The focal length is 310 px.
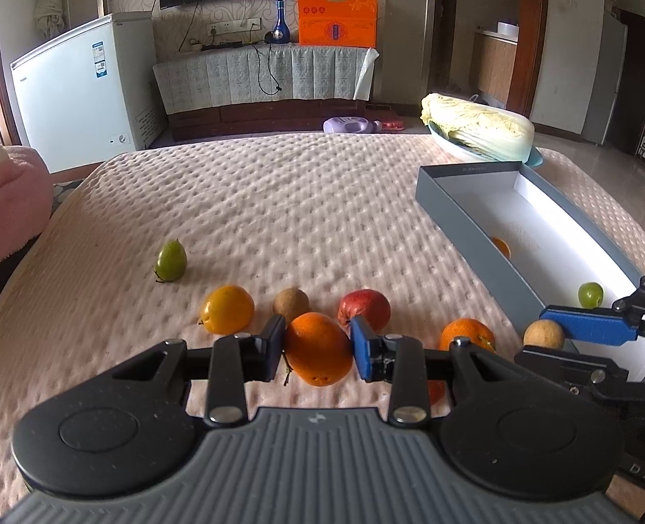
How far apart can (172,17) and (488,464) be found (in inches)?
91.14

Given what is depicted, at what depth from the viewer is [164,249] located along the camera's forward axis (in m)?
0.24

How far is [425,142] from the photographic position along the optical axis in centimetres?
46.4

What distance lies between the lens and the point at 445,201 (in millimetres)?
279

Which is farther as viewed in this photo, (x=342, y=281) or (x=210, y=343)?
(x=342, y=281)

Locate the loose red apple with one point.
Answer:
[367,307]

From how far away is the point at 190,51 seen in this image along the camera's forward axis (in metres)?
1.57

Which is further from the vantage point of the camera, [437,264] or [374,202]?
[374,202]

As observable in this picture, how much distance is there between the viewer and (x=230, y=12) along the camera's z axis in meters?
1.43

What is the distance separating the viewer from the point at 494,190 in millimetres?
354

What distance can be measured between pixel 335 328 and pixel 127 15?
1874mm

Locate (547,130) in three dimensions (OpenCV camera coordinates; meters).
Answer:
(2.069, -1.169, 2.107)

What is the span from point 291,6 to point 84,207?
1.82 meters

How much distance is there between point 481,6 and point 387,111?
7.460 ft

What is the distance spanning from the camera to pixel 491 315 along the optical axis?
0.22 m

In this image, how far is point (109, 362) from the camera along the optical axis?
0.18m

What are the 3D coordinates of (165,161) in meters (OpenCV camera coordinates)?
(-0.240, -0.151, 0.415)

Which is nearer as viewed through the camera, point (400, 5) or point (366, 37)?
point (366, 37)
